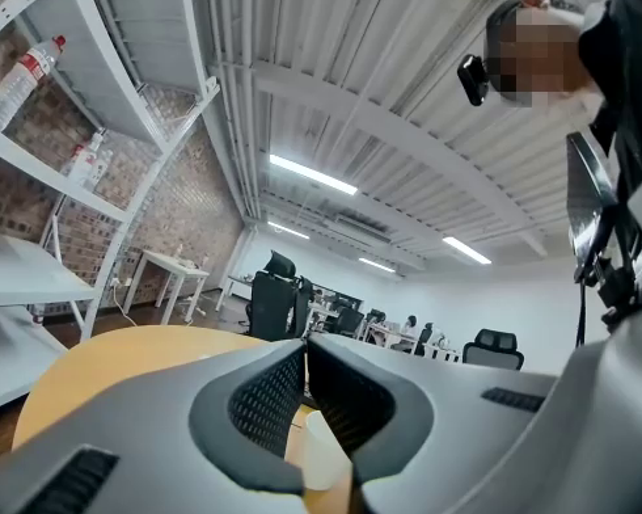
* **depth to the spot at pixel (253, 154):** 2.39m
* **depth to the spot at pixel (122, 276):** 1.38m
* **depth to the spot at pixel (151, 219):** 1.56m
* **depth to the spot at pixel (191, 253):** 2.80m
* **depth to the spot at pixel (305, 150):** 2.67m
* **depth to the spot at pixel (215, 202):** 2.93m
